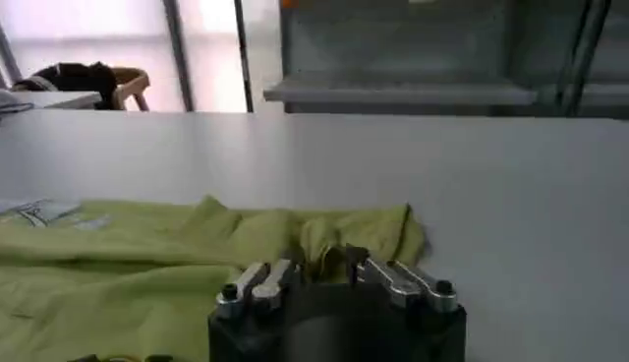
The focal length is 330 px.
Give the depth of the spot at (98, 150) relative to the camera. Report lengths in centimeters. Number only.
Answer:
47.6
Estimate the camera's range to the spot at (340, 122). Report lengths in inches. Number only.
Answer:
22.4
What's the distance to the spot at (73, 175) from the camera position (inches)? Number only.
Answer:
15.8
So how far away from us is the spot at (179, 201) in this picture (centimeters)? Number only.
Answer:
33.2
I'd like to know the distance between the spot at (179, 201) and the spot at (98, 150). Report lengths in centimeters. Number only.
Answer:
24.1
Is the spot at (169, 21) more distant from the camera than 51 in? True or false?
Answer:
true
